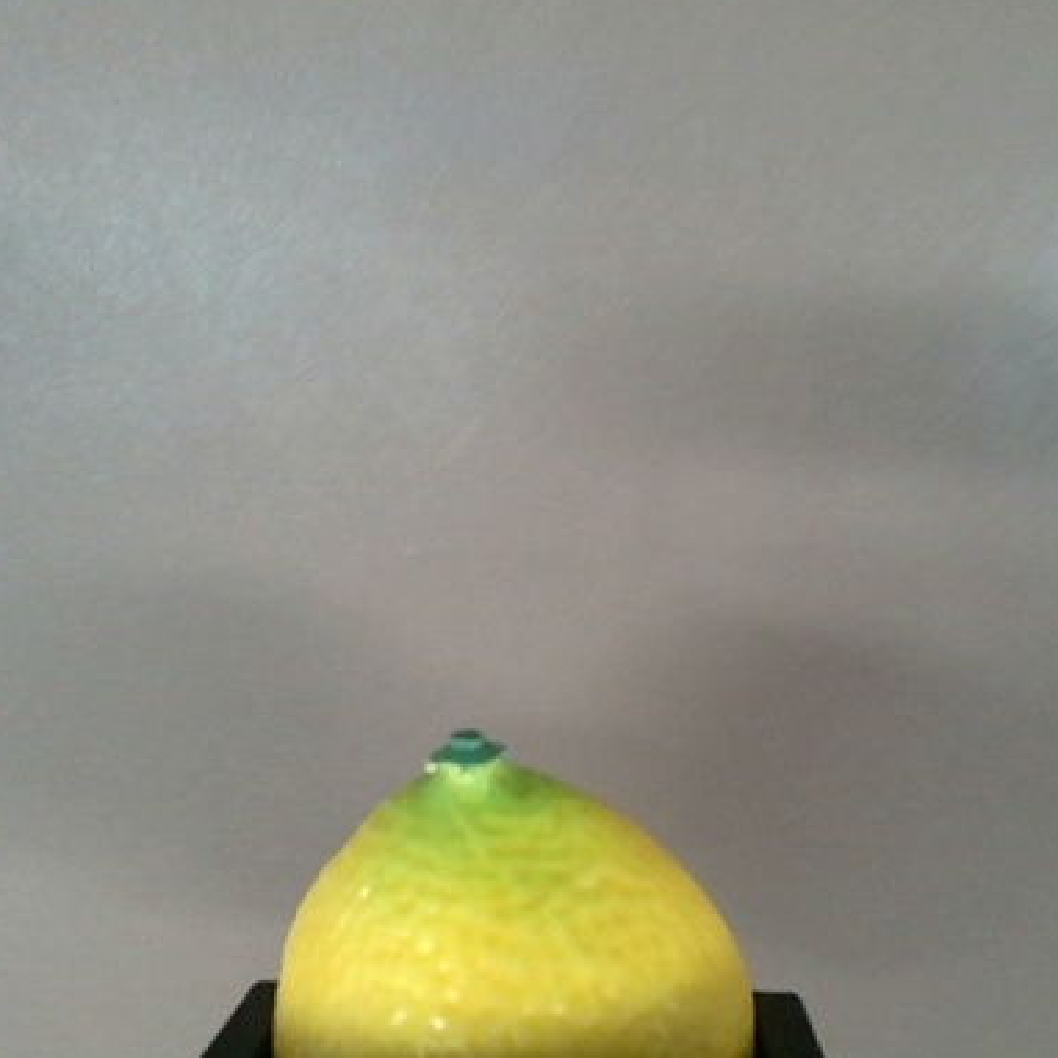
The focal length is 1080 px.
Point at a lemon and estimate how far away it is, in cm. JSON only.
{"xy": [513, 995], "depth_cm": 12.0}
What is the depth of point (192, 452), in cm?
22.8
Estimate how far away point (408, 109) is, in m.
0.207
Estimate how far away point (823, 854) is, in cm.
25.1
